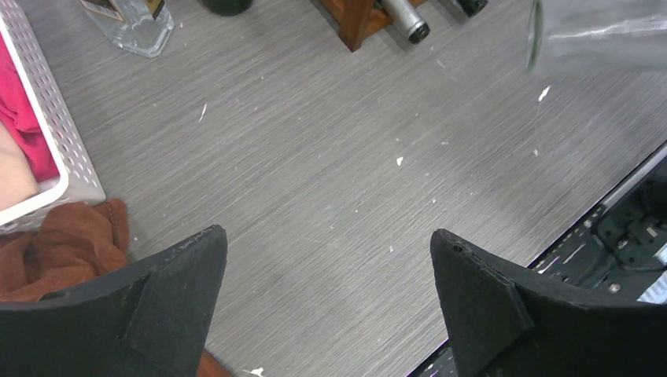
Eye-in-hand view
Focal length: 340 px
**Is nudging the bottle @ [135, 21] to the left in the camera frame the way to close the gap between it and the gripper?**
no

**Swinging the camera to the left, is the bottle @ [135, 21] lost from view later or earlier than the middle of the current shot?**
later

